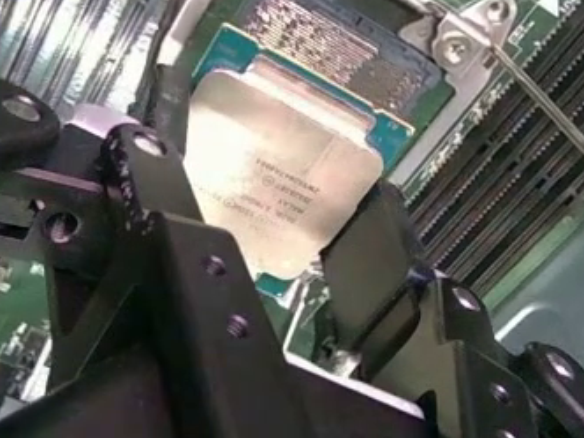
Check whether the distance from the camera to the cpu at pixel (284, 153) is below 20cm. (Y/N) Y.
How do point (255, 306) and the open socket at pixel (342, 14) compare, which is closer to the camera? point (255, 306)
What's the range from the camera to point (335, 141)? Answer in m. Around 0.141m.
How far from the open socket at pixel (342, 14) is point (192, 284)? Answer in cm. Roughly 10.7cm in a straight line.
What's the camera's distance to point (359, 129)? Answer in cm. Close to 14.3cm.
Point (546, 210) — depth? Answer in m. It's about 0.204m away.
